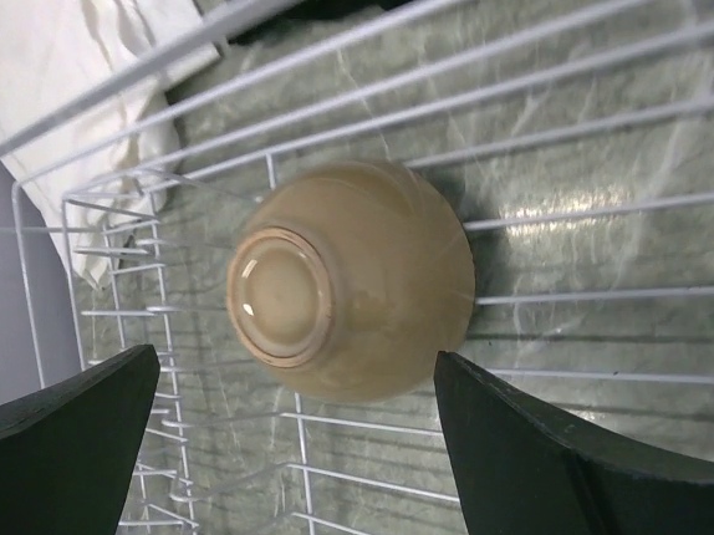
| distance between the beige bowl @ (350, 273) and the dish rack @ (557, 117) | 10.8 cm |
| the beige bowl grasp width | 9.7 cm |
